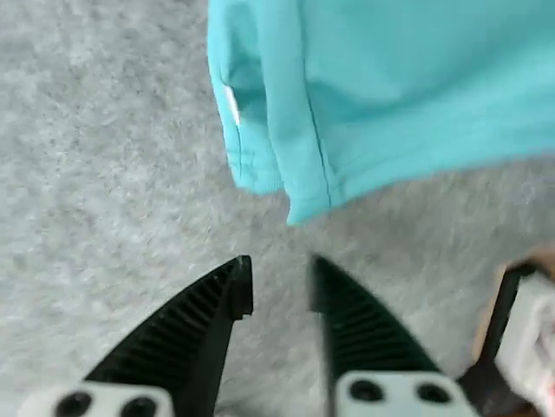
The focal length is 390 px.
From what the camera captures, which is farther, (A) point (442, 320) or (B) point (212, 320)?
(A) point (442, 320)

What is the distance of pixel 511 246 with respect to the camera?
208mm

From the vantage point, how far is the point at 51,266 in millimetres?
202

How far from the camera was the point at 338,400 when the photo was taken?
7.1 cm

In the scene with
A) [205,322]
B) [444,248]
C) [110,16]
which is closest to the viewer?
[205,322]

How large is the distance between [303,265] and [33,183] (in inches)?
5.40

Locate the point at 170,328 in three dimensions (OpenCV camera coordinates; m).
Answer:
(-0.023, 0.030, 0.096)

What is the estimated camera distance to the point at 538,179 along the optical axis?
19.5cm

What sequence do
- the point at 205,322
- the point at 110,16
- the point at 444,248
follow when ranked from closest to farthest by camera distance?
the point at 205,322
the point at 110,16
the point at 444,248

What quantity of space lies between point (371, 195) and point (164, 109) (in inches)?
4.17

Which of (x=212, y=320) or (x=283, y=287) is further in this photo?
(x=283, y=287)

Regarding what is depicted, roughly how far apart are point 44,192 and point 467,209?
0.207m

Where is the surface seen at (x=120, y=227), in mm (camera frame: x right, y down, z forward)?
(-73, 12, 197)

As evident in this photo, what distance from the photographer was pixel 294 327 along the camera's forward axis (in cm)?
22.0

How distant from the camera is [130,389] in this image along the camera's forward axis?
73 millimetres

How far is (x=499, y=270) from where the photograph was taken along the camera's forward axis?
0.700 feet

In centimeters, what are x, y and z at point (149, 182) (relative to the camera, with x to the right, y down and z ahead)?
(-5.7, -1.0, 18.9)

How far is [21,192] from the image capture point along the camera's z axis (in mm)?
189

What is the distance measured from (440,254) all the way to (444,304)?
31mm

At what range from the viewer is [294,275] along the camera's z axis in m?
0.209

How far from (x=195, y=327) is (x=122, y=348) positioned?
1.7cm

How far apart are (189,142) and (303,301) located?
103mm

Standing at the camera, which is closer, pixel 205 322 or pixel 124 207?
pixel 205 322
